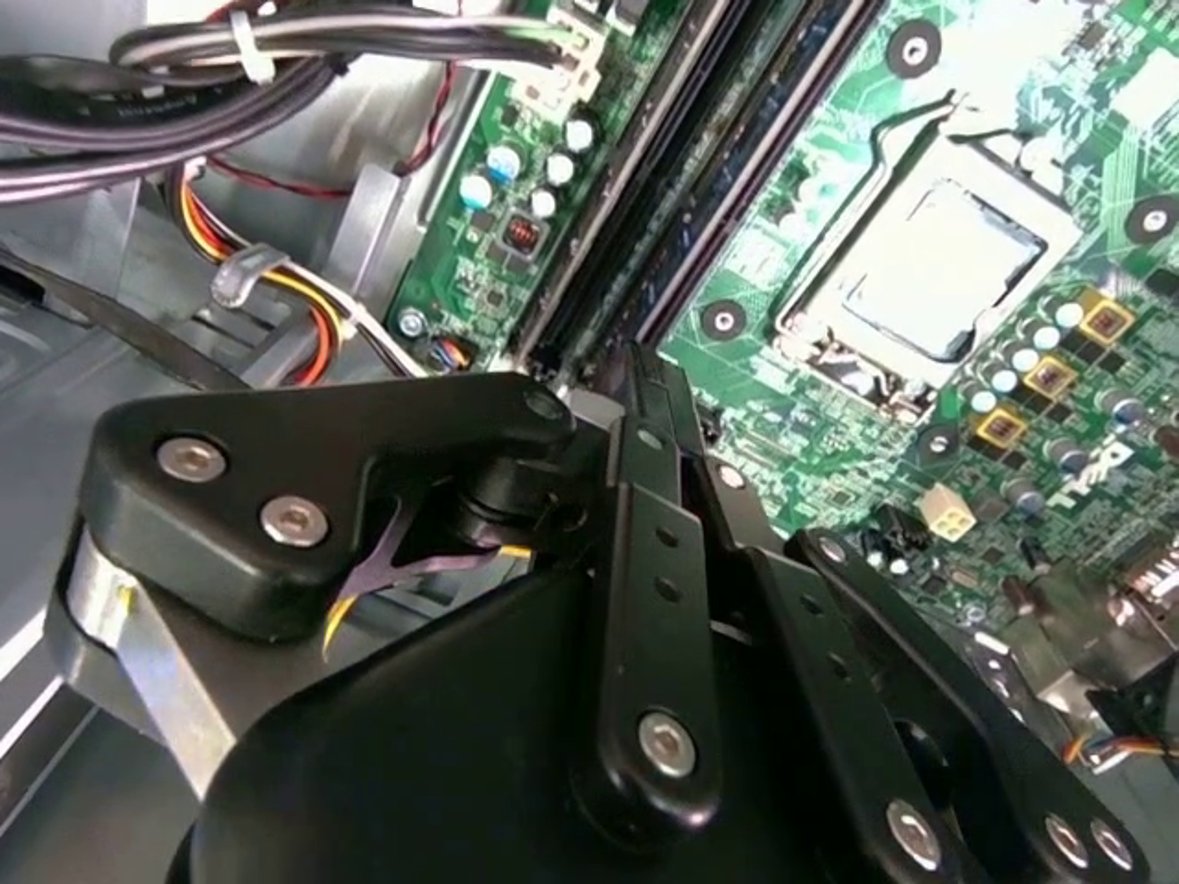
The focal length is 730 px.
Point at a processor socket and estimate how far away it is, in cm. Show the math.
Location: (944, 240)
Edge pixels: (860, 394), (1005, 135)
Apparent size = sqrt((1005 - 860)^2 + (394 - 135)^2) = 297 px
Real size: about 7.1 cm
Depth = focal length * real size / apparent size = 730 * 7.1 / 297 = 17.5 cm
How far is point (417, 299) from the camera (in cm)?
19.8
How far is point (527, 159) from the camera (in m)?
0.17
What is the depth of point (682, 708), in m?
0.07
